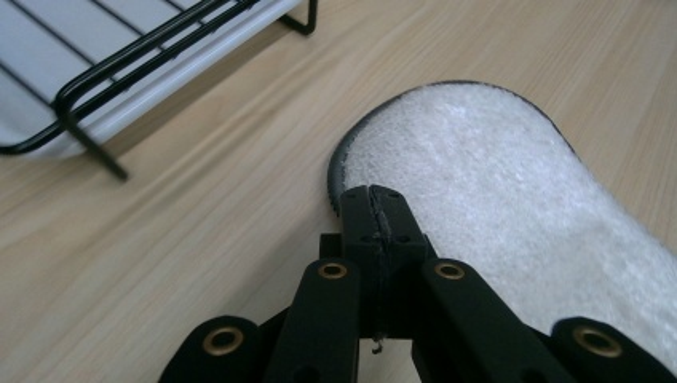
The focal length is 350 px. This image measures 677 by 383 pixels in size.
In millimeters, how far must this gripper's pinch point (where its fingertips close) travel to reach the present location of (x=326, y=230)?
20

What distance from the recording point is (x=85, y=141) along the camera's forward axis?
0.099m

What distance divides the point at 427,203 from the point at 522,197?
0.147ft

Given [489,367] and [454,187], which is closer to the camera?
[489,367]

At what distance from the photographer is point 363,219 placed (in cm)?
8.7

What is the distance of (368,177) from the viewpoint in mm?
121

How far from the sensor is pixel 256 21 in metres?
0.135

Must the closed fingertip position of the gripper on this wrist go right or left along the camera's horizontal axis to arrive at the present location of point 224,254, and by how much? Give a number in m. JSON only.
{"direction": "left", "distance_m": 0.049}

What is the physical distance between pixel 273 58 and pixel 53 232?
110 millimetres

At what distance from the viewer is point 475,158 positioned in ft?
0.456

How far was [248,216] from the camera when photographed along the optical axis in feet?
0.411

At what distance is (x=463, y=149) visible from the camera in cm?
14.1

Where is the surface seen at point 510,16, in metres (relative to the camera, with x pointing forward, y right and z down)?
(0.194, 0.097, -0.099)

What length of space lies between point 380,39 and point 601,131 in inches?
4.48

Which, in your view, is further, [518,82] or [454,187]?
[518,82]

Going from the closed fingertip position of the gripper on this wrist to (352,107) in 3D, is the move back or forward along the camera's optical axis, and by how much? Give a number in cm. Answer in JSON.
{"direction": "forward", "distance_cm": 3.9}

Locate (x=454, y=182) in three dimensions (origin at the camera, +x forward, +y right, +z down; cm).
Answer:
(12.7, 4.2, -0.3)

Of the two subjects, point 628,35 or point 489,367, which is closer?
point 489,367

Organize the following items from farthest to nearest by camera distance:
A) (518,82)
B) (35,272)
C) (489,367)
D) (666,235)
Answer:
(518,82), (666,235), (35,272), (489,367)

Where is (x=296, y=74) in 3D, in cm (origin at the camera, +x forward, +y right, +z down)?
(15.8, -1.9, -5.4)

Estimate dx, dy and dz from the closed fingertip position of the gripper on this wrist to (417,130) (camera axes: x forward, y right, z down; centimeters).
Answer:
(2.4, 2.2, -3.2)

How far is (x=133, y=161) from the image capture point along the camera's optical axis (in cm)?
13.0

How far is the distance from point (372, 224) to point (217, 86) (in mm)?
104

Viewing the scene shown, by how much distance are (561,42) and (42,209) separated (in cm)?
25.1

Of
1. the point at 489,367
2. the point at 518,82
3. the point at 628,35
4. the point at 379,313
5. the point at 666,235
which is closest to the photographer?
the point at 489,367

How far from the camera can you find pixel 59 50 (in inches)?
5.86

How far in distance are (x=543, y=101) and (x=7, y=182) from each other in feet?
0.737
